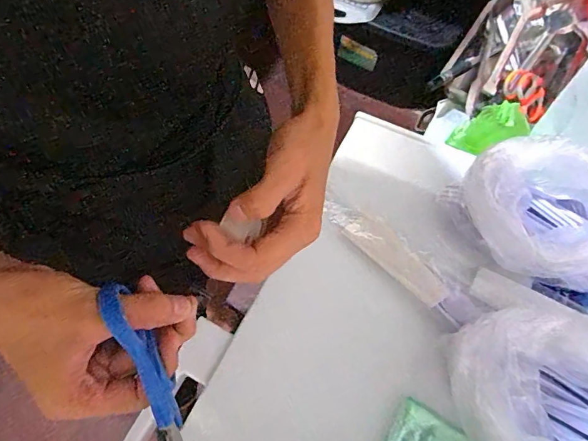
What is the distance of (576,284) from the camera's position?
1.435ft

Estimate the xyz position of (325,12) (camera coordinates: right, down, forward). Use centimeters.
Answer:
(2.6, -17.3, 33.3)

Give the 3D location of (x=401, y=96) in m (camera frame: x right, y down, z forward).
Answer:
(0.371, -0.436, 1.420)

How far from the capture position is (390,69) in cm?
140.8

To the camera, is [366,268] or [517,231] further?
[366,268]

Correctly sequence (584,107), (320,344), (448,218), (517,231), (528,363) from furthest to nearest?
(584,107) → (448,218) → (320,344) → (517,231) → (528,363)

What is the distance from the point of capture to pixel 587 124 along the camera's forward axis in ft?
1.809

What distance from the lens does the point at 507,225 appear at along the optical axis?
1.288ft

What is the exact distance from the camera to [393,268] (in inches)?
18.26

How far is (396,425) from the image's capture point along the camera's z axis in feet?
1.310

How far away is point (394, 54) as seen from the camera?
138.2 centimetres

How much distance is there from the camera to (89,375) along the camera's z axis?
0.247m

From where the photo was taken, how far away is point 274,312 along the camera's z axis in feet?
1.499

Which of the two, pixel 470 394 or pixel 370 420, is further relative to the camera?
pixel 370 420

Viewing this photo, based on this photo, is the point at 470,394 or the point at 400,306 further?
the point at 400,306

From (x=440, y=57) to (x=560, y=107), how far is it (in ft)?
2.528

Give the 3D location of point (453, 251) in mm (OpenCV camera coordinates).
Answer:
(180, 34, 472)

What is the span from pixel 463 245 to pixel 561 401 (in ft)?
0.561

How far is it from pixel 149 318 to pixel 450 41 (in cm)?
126.5

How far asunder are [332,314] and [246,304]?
0.097 meters

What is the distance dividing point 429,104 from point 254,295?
112.7 centimetres

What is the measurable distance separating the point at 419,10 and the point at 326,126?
1169 mm

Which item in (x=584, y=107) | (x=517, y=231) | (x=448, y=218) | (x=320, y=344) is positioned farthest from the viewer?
(x=584, y=107)
